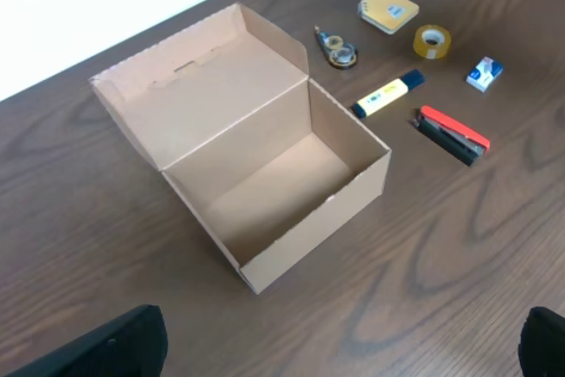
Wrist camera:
Is the yellow tape roll's width bigger than 2.3 centimetres?
yep
I'd like to know the distance between the yellow tape roll @ [430, 38] and the unclosed cardboard box @ [269, 160]. [centimeters] Use a full sentence.
In the real scene, the yellow tape roll @ [430, 38] and the unclosed cardboard box @ [269, 160] are separated by 32.0 centimetres, point to point.
Okay, the yellow tape roll versus the unclosed cardboard box: which one's closer to the camera? Use a full sentence.
The yellow tape roll and the unclosed cardboard box differ in depth, and the closer of them is the unclosed cardboard box.
